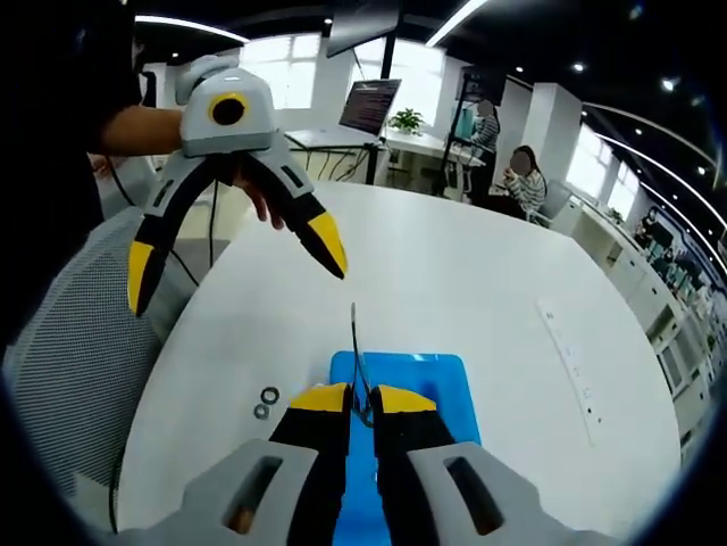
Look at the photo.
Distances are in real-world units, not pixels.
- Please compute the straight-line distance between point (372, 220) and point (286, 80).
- 171.9 inches
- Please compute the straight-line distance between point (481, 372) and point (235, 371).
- 11.1 inches
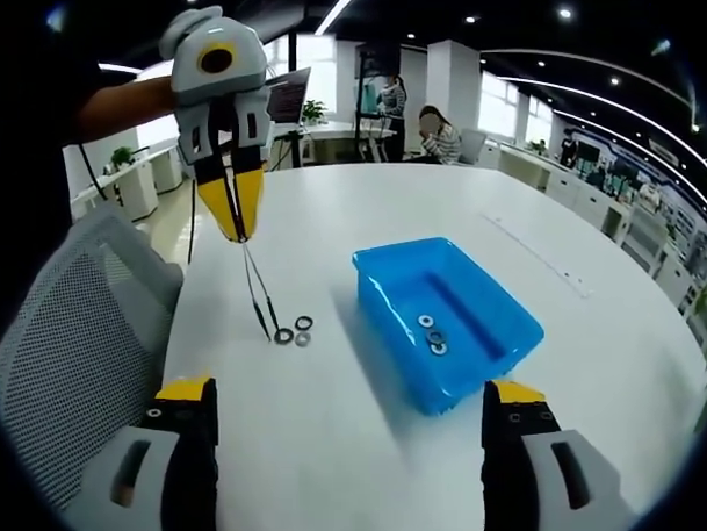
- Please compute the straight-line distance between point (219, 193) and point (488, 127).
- 216.5 inches
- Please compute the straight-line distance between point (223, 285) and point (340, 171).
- 21.5 inches
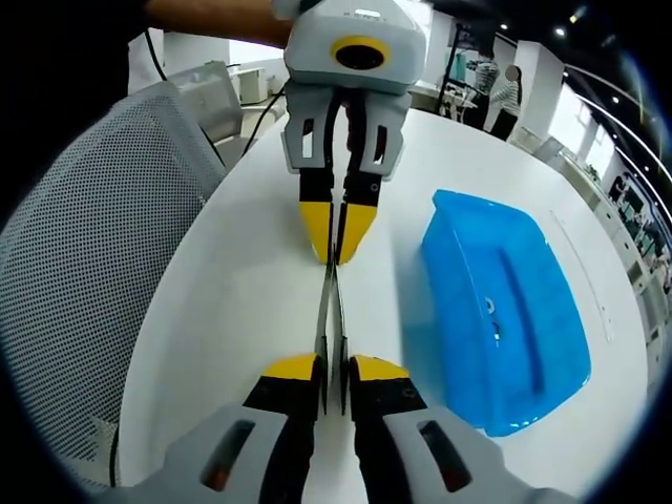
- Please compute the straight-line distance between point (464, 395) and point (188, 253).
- 8.8 inches
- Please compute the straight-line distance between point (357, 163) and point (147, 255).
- 8.2 inches
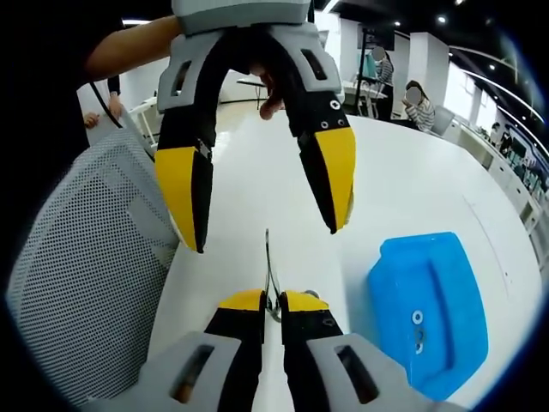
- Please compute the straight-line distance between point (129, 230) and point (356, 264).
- 10.3 inches
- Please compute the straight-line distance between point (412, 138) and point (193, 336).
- 29.0 inches
